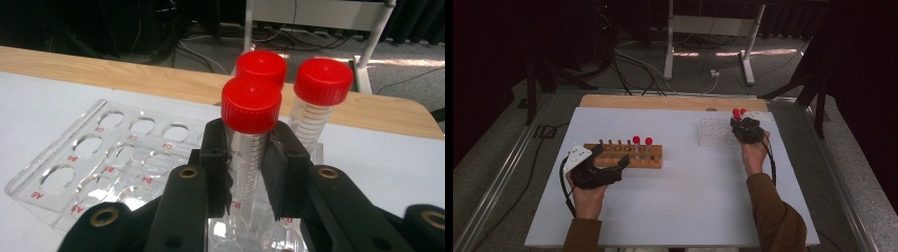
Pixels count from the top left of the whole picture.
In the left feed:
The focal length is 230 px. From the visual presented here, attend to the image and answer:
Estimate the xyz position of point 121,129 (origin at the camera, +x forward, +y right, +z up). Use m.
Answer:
(0.149, -0.066, -0.003)

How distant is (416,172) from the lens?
202 millimetres

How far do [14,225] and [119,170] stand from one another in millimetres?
123

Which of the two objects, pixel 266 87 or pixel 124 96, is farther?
pixel 124 96

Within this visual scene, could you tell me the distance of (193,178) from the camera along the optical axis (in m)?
0.067

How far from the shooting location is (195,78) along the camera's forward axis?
353 millimetres

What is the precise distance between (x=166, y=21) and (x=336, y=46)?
4.127 ft

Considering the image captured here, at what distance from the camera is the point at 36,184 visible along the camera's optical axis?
12.0 cm

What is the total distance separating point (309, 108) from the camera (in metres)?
0.097

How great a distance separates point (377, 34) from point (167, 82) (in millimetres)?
1401

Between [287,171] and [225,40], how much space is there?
188.6cm

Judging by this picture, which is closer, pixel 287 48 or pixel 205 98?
pixel 205 98

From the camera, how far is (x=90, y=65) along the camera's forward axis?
38.7 cm

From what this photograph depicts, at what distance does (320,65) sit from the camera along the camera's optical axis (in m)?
0.092

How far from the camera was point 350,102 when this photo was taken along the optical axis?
30.5cm

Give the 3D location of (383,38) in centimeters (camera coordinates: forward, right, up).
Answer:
(170.6, 121.8, 65.8)

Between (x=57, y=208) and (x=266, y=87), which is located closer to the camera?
(x=266, y=87)
